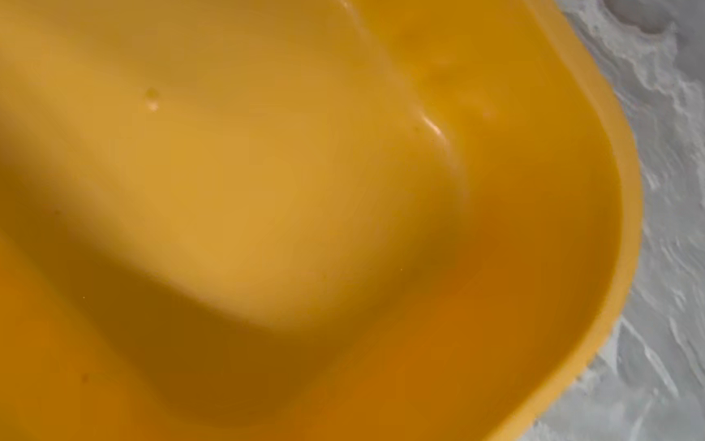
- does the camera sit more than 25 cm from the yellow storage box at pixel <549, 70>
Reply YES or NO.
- NO
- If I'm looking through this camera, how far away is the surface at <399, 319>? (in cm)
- 20 cm
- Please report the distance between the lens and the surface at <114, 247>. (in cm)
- 17 cm
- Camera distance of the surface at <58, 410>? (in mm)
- 142 mm
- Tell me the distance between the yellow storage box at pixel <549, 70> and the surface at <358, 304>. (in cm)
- 9 cm
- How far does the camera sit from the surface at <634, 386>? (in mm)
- 231 mm
